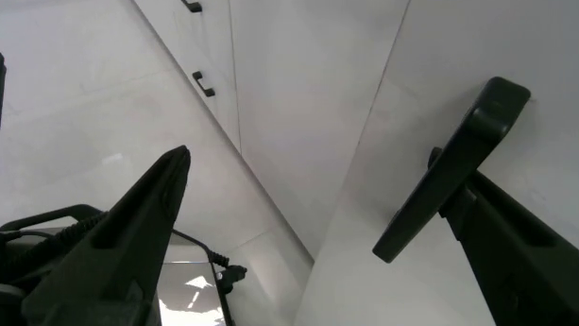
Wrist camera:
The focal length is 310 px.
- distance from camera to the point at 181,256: 0.495 meters.
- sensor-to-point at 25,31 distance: 1.324 meters.
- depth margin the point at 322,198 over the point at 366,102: 0.177 meters.
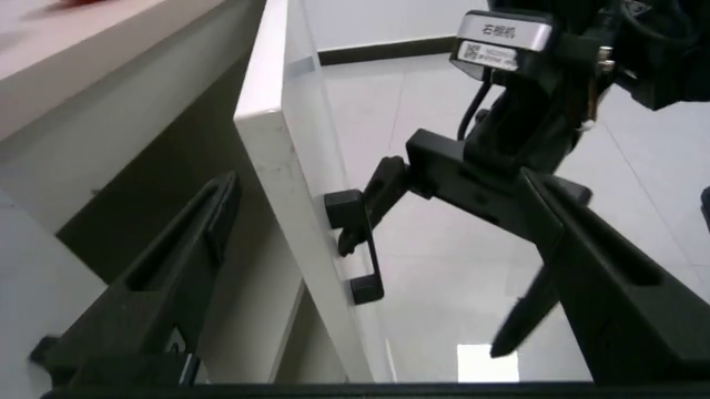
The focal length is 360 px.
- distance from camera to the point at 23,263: 0.169 meters.
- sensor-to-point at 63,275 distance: 0.186 meters.
